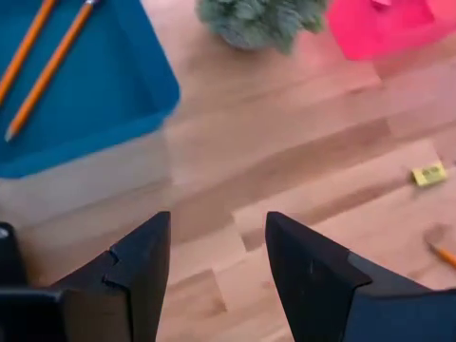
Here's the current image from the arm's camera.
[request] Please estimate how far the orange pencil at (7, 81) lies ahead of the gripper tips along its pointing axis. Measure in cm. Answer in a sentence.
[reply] In the pointing direction, the distance still to close between the jaws and the orange pencil at (7, 81) is 21.6 cm.
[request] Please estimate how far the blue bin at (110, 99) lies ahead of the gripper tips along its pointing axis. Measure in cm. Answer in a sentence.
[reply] In the pointing direction, the distance still to close between the jaws and the blue bin at (110, 99) is 23.1 cm.
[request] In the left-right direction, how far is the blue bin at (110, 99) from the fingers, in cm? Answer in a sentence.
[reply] I need to move sideways to line up with the blue bin at (110, 99), and the move is 10.0 cm left.
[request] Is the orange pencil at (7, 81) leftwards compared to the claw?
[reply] Yes.
